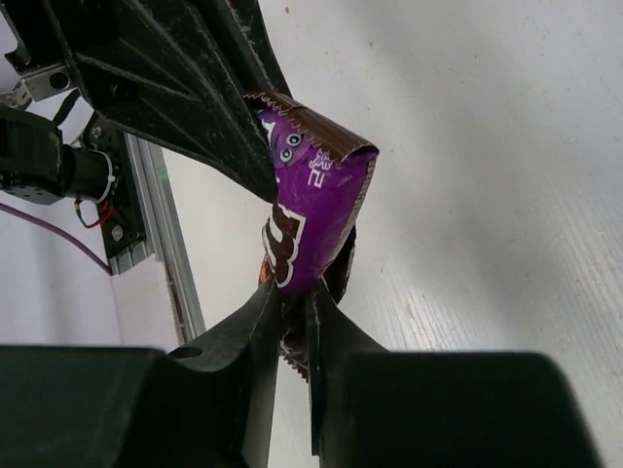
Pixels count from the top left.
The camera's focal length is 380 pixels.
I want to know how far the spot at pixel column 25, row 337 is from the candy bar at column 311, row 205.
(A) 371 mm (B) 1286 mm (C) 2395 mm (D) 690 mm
D
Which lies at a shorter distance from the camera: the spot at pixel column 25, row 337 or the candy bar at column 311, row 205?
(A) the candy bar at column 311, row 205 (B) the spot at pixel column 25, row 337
A
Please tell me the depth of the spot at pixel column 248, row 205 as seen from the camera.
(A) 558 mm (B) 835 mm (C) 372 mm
C
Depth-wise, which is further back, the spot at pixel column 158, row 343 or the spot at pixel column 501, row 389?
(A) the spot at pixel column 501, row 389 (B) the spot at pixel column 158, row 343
B
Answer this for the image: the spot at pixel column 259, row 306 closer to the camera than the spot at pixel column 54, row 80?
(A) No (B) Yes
B
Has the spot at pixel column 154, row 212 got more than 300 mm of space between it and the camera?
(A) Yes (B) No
A
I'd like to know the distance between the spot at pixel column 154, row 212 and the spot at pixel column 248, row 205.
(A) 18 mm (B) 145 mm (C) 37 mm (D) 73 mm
B
